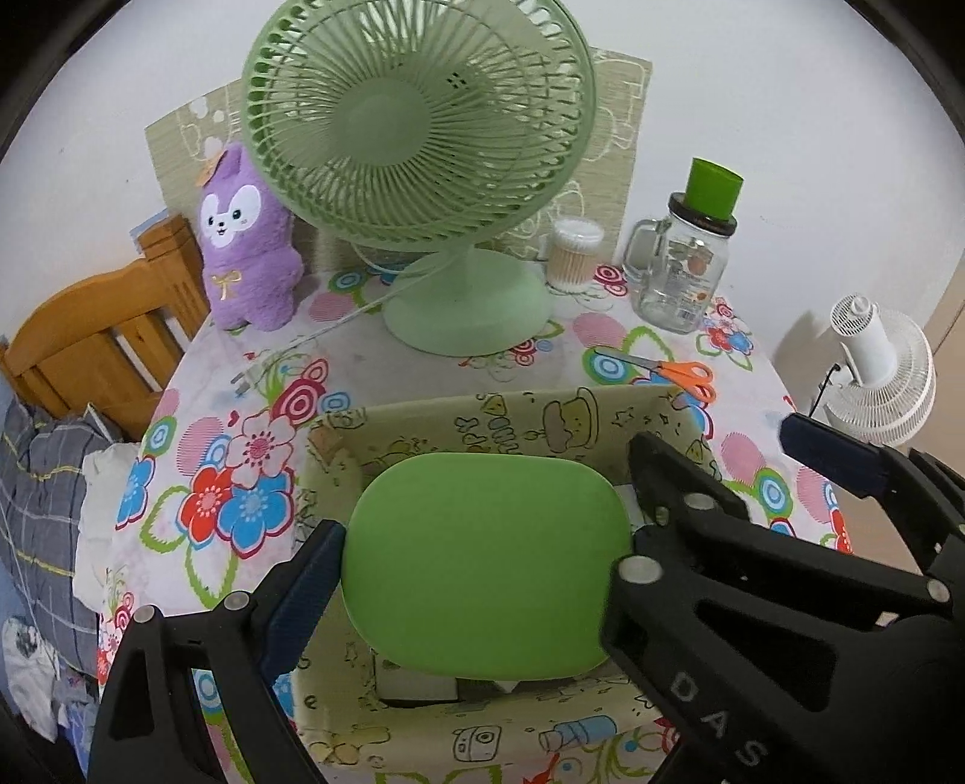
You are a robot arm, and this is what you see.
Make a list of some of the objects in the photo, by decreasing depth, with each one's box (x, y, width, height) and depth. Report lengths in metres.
- toothpick container: [546, 217, 58, 76]; 0.364 m
- orange-handled scissors: [594, 347, 123, 58]; 0.326 m
- glass mason jar mug: [624, 193, 112, 141]; 0.309 m
- purple plush toy: [199, 142, 104, 189]; 0.304 m

